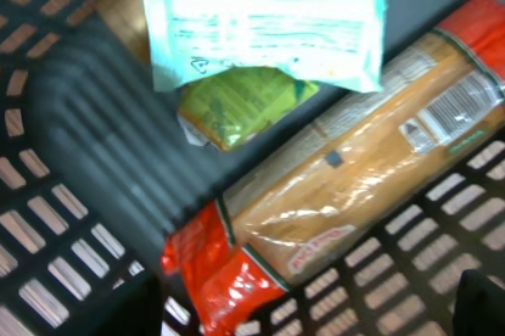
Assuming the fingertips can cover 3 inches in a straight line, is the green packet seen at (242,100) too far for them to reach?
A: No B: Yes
B
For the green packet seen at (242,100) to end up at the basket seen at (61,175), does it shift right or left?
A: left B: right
A
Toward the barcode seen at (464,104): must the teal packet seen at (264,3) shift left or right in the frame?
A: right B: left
A
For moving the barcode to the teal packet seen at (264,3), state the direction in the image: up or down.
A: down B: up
B
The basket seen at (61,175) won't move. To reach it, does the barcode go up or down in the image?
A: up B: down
B
